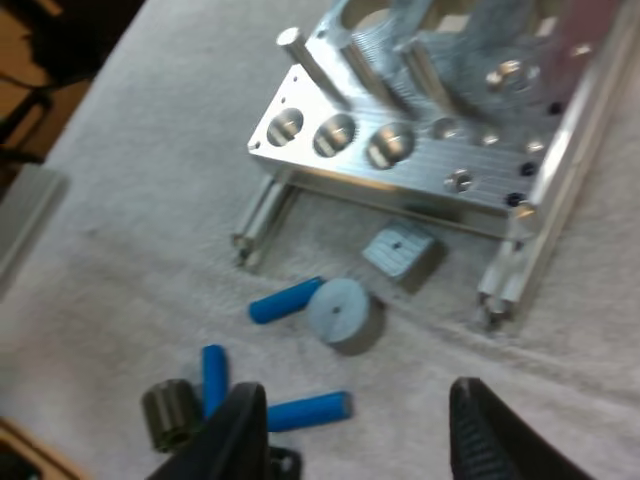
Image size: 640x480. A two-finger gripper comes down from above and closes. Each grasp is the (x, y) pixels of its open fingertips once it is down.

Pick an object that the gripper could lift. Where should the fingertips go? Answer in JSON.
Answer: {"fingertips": [[410, 97], [434, 50]]}

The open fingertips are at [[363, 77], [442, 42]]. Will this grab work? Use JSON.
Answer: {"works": false, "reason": "finger_hits_object"}

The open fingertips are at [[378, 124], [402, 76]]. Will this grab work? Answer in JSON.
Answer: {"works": false, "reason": "misses"}

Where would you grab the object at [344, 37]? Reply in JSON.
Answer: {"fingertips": [[353, 88], [367, 49]]}

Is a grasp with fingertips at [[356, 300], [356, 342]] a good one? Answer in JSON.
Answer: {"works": false, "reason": "too_narrow"}

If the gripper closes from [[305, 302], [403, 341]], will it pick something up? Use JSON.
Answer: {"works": true}

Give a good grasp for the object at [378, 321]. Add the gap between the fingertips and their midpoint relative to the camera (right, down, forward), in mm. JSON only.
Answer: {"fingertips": [[347, 269], [356, 379]], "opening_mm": 86, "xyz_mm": [18, 52, 439]}

